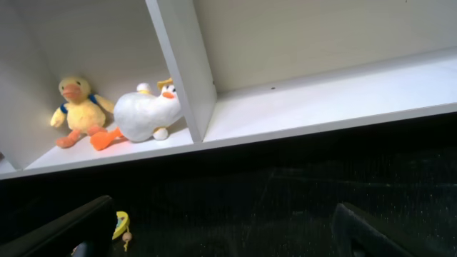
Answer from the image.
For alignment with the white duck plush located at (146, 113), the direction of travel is left.
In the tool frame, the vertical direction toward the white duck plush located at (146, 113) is down.
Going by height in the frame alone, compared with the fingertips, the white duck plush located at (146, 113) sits higher.
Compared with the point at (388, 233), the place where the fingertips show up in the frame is higher.
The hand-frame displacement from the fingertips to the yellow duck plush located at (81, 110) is 27.5 cm to the left, 9.6 cm down and 31.7 cm forward.
